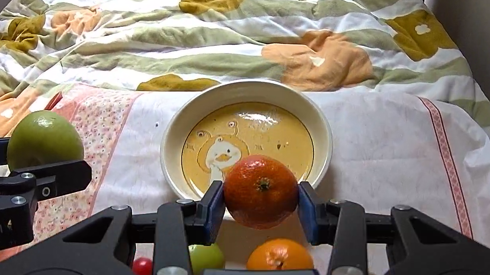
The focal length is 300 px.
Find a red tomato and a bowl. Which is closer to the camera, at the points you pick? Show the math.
Red tomato: at (142, 266), depth ≈ 25.6 cm
Bowl: at (255, 93), depth ≈ 41.2 cm
Depths: 25.6 < 41.2
Closer: red tomato
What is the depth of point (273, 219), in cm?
12.8
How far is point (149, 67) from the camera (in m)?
0.811
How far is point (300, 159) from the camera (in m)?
0.353
